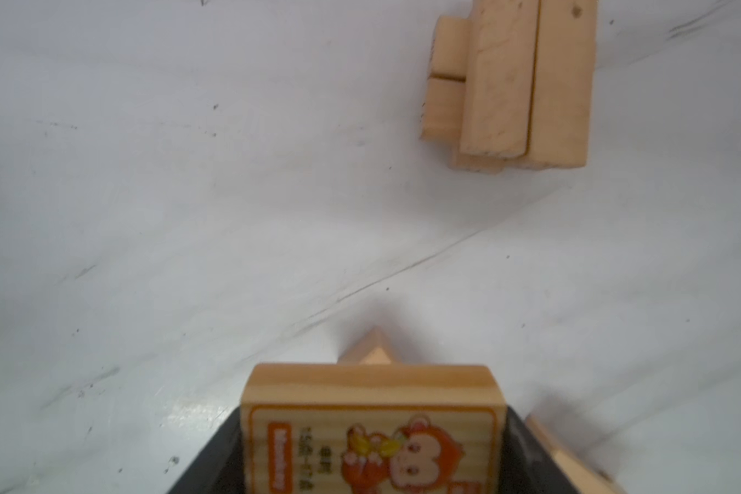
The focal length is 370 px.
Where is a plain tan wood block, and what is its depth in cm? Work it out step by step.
Position in the image: (504, 13)
Edge pixels: (468, 56), (533, 61)
Apparent size = sqrt((533 - 468)^2 + (61 - 56)^2) = 65 px
Physical size: about 2.7 cm
Depth = focal length * physical size / apparent size = 370 * 2.7 / 65 = 15.4 cm
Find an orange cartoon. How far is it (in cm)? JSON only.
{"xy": [417, 459], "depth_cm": 8.4}
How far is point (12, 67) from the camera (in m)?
0.195
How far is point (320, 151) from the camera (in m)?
0.197
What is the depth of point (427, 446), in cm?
8.3
